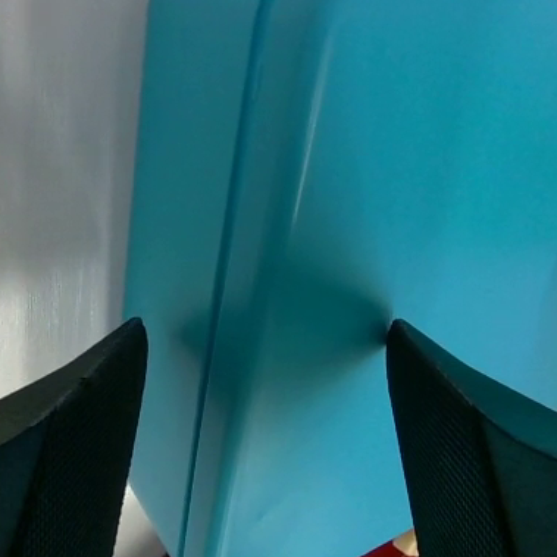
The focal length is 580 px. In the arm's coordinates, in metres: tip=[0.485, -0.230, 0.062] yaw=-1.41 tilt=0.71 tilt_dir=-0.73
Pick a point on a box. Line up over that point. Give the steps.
Box: at (422, 203)
Going straight down, the gripper lands at: (263, 335)
Offset right in the image ≈ 0.032 m
Offset up in the image ≈ 0.035 m
Image right, in the arm's axes = (cos(yaw), sin(yaw)) = (cos(-1.41), sin(-1.41)) = (0.160, -0.987)
Image up, in the arm's axes = (-sin(yaw), cos(yaw)) = (0.987, 0.160)
Move = offset right * image right + offset up * image up = 0.032 * (0.160, -0.987) + 0.035 * (0.987, 0.160) = (0.040, -0.026) m
Goal = tip + move = (0.485, -0.230) + (0.040, -0.026) = (0.525, -0.256) m
Length of the move = sqrt(0.040^2 + (-0.026)^2) = 0.048 m
Lined up to begin with (within 0.02 m)? 0.048 >= 0.02, so no
